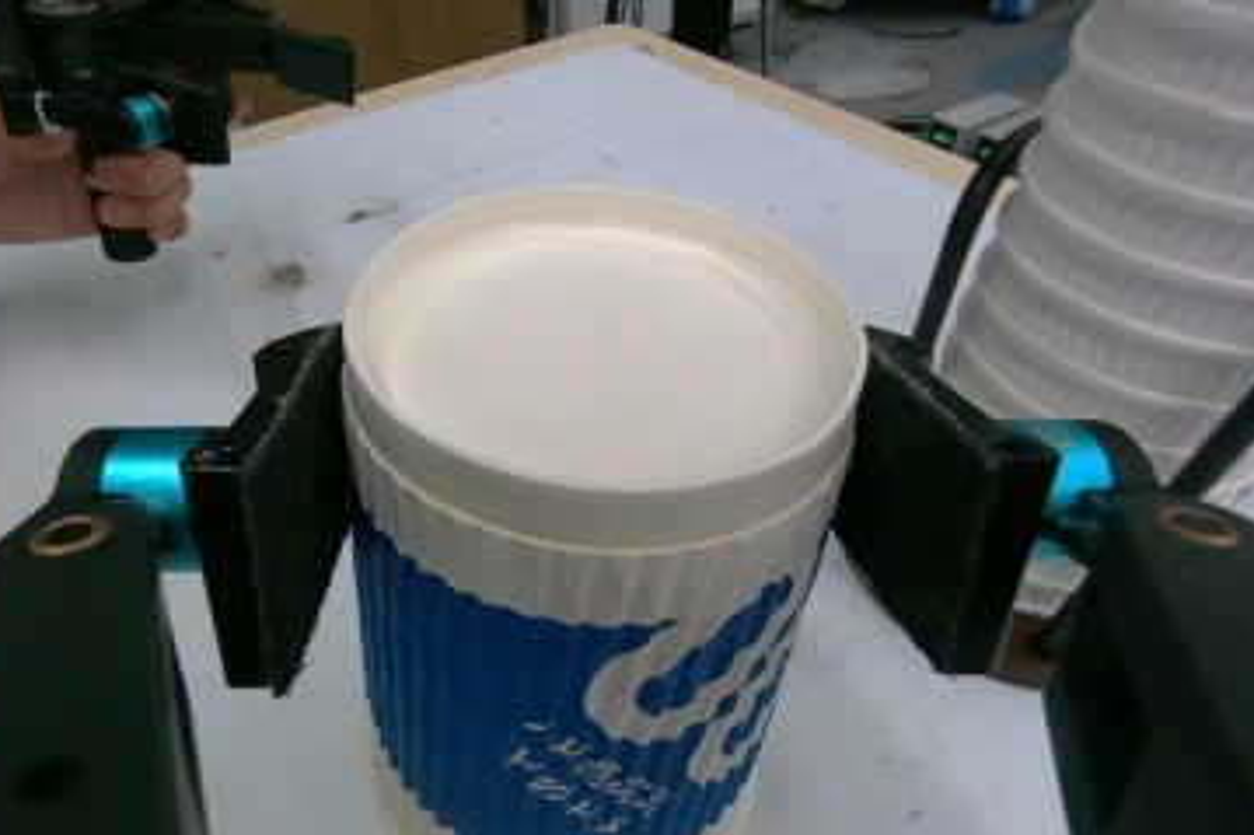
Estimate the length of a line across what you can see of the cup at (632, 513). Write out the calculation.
Physical size ≈ 5.0 cm
Opposite edges: (365, 513), (829, 513)
Apparent size = 829 − 365 = 464 px
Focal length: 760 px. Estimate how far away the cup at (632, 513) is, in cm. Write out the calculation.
Depth = focal length × physical size ÷ apparent size = 760 × 5.0 ÷ 464 = 8.2 cm
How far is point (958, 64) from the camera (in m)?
2.10
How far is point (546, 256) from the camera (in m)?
0.10
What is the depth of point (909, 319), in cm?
33.9
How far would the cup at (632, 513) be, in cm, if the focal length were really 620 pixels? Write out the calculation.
Depth = focal length × physical size ÷ apparent size = 620 × 5.0 ÷ 464 = 6.7 cm
